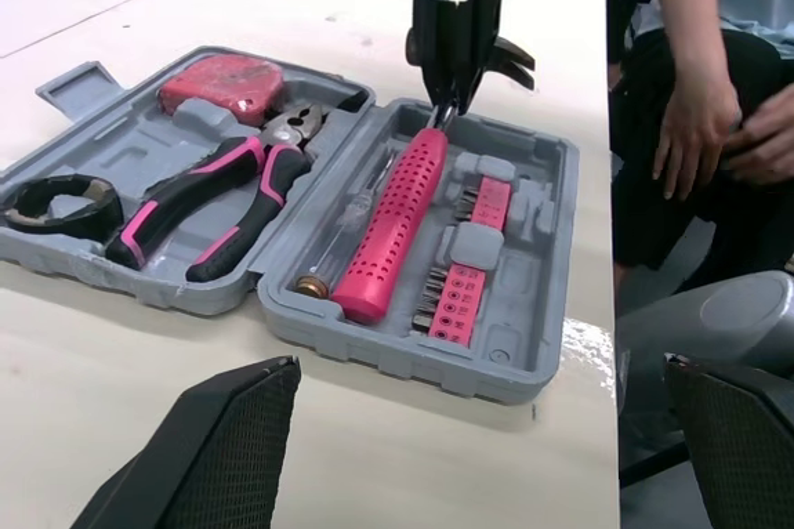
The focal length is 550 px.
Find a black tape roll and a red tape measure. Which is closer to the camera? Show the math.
Black tape roll: at (54, 203), depth ≈ 24.5 cm
Red tape measure: at (223, 86), depth ≈ 31.6 cm
Compare the depths: 24.5 < 31.6
Closer: black tape roll
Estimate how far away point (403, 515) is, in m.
0.18
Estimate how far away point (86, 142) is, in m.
0.27
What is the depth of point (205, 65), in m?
0.33
